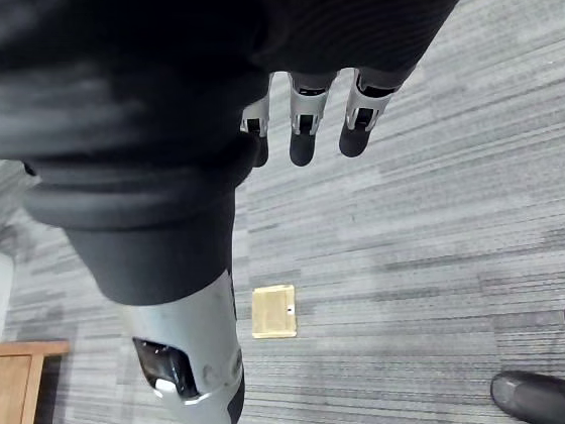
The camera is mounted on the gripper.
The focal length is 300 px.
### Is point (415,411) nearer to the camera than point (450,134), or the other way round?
point (415,411)

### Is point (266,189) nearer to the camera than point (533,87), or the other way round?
point (533,87)

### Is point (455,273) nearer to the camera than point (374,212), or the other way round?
point (455,273)

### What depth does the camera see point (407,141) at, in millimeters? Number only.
708

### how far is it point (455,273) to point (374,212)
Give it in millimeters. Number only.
192

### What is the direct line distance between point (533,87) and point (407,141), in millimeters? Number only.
239

